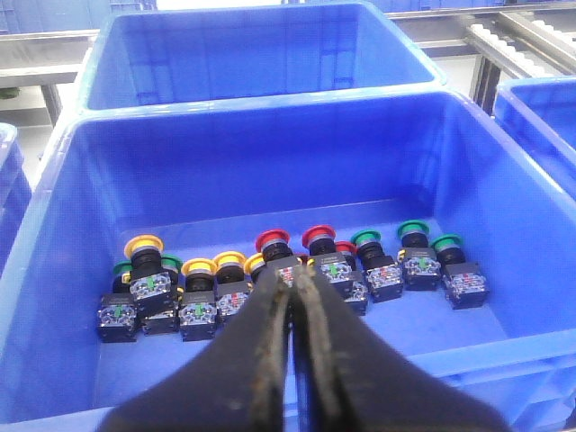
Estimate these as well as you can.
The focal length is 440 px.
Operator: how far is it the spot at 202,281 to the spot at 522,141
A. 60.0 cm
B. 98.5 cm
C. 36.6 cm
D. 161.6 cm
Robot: C
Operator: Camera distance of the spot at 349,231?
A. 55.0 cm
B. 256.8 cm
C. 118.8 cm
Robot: A
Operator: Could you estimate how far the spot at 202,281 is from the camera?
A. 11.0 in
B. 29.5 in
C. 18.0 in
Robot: C
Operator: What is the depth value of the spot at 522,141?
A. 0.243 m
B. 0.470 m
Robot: B
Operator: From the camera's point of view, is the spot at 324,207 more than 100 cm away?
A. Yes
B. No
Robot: B
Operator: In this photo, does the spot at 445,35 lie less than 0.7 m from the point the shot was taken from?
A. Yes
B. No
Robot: B
